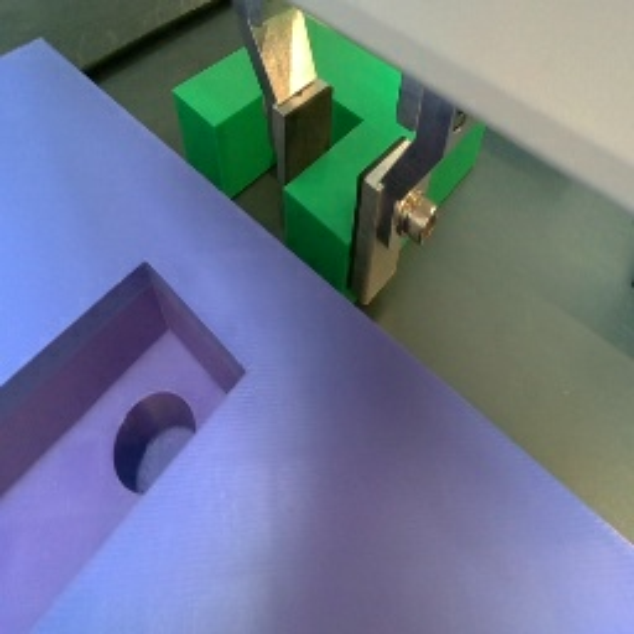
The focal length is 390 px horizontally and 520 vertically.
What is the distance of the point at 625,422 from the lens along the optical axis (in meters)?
0.129

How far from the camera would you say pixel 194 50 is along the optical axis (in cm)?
24.6

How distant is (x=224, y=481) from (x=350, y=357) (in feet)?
0.095

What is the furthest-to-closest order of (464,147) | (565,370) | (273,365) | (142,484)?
(464,147) > (565,370) > (142,484) > (273,365)

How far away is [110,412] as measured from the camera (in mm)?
93

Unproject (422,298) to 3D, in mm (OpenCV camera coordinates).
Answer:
(44, -6, 153)

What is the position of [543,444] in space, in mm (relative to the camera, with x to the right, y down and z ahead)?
(76, 30, 125)

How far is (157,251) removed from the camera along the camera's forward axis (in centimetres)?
9.0

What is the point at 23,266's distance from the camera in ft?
0.288

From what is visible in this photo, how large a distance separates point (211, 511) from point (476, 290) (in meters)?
0.128

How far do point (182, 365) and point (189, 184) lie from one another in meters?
0.035

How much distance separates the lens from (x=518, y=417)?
0.425ft

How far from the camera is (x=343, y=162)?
15.3 cm

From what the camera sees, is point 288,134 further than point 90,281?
Yes

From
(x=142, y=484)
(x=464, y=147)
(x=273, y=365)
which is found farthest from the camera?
(x=464, y=147)

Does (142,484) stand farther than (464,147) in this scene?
No

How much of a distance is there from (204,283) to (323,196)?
0.070 m

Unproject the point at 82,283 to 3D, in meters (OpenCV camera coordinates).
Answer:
(-0.050, -0.006, 0.085)

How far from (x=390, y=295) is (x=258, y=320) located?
0.278 ft

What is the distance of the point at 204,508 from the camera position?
6.3 cm

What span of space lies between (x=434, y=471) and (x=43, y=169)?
0.368ft

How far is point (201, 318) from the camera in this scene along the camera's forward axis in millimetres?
81

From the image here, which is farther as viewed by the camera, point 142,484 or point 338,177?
point 338,177
